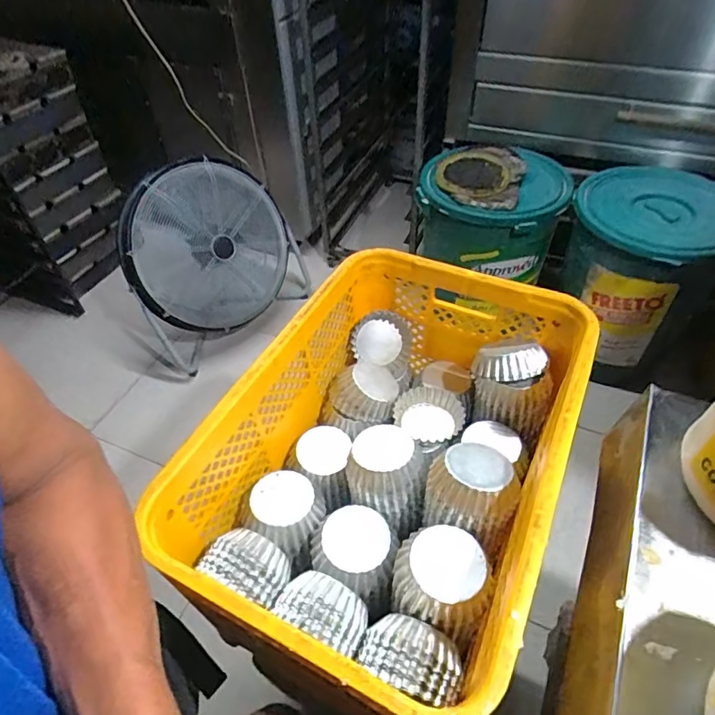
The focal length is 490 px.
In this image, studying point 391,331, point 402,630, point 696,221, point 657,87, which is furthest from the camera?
point 657,87

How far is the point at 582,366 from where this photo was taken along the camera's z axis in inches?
22.76

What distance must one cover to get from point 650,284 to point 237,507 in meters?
1.316

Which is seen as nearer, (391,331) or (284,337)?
(284,337)

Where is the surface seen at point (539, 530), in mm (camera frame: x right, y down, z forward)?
(164, 155, 441)

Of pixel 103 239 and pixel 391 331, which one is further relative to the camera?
pixel 103 239

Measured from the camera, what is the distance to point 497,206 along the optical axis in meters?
1.431

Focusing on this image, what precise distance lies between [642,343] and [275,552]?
144.4 centimetres

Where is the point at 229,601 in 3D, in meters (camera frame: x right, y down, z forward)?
(-0.106, 0.202, 0.406)

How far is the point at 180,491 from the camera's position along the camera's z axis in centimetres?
50.9

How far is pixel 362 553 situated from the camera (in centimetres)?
54.1

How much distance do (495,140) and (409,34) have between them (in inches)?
30.18

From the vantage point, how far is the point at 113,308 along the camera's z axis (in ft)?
6.419

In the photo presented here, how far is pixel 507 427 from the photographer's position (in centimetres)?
68.7

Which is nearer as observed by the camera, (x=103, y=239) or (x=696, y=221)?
(x=696, y=221)

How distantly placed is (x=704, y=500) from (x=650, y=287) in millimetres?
1129

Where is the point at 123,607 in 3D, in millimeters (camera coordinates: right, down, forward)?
(-130, 140, 274)

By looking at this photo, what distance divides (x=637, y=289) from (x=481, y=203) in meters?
0.512

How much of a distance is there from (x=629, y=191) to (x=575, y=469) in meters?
0.885

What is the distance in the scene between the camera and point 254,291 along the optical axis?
1.711 m

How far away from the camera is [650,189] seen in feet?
5.019

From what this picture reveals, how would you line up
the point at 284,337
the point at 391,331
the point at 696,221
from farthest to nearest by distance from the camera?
the point at 696,221 → the point at 391,331 → the point at 284,337

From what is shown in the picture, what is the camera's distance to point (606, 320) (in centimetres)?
153.1
